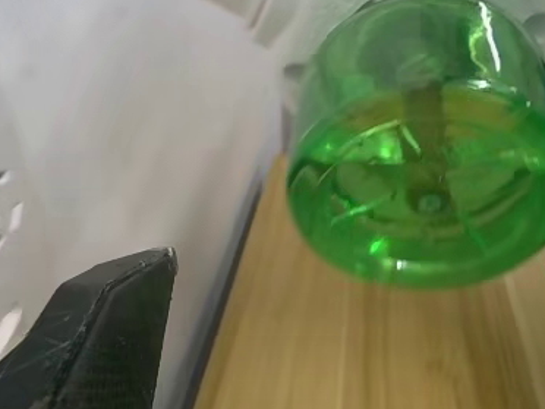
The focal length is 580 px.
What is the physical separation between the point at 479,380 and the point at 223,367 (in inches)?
6.11

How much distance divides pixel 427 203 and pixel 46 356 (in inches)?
2.98

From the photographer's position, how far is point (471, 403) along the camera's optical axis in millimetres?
323

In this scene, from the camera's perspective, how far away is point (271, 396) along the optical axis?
33.6 cm

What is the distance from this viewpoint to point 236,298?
40.4 centimetres

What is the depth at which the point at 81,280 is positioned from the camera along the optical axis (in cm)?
8.3

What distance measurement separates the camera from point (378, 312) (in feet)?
1.263

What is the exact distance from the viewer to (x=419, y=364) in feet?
1.143

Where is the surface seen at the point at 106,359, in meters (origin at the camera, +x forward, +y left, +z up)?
(0.074, 0.021, -0.019)

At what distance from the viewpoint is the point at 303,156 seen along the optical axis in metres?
0.110

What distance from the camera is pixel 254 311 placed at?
0.392 m

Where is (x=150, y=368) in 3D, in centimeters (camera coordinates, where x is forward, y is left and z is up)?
(9.1, 1.9, -2.5)

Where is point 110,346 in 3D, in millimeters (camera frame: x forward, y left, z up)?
(75, 20, -18)

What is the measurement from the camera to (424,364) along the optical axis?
1.142 feet
